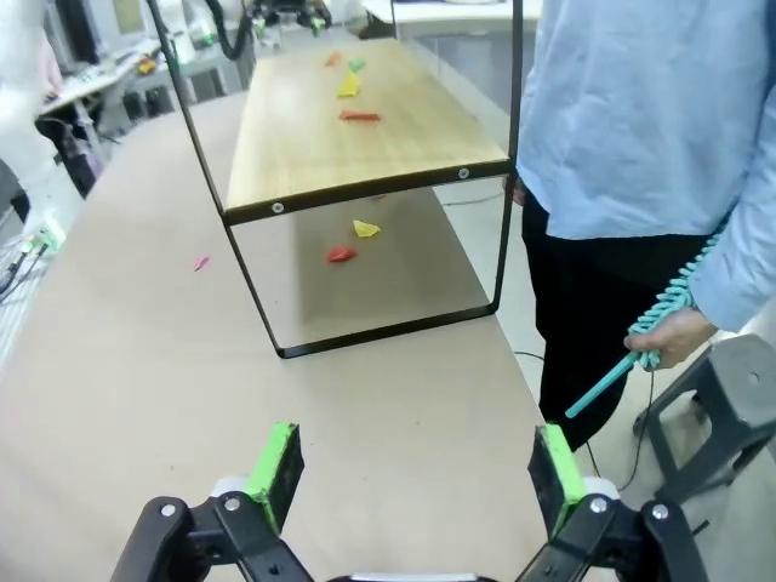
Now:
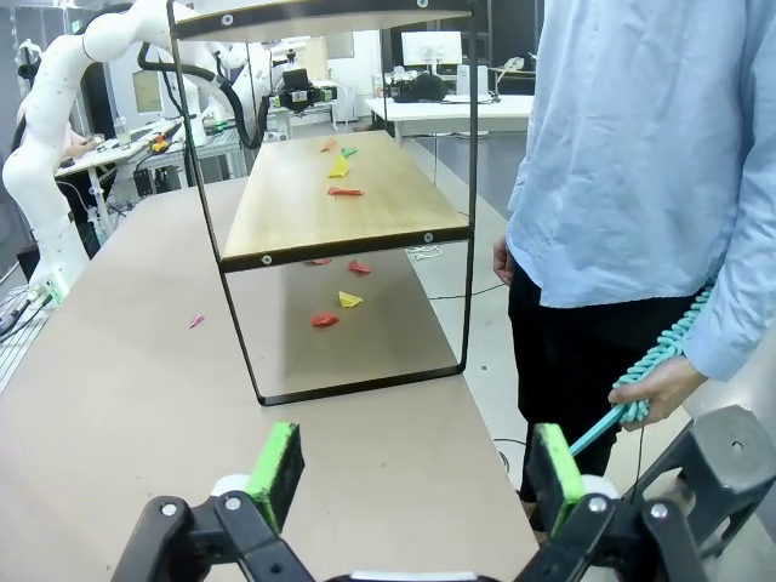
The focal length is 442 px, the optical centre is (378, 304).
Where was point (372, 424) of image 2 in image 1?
[403, 376]
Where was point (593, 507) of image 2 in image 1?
on the gripper
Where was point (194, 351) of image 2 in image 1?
[202, 298]
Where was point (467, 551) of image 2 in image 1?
[511, 517]
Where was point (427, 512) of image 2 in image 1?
[468, 475]
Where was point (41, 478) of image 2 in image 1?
[57, 456]
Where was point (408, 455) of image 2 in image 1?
[443, 410]
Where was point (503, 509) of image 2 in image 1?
hidden
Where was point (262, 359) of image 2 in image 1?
[276, 303]
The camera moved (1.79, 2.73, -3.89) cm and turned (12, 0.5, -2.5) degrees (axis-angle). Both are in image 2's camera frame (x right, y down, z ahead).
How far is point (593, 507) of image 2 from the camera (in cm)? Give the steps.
In image 1: it moves with the camera, so can't triangulate
Depth by eye ≈ 8.2 cm
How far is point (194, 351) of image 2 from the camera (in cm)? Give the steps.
In image 1: (202, 298)
Lens distortion: too large to triangulate
Depth by eye ≈ 52.5 cm
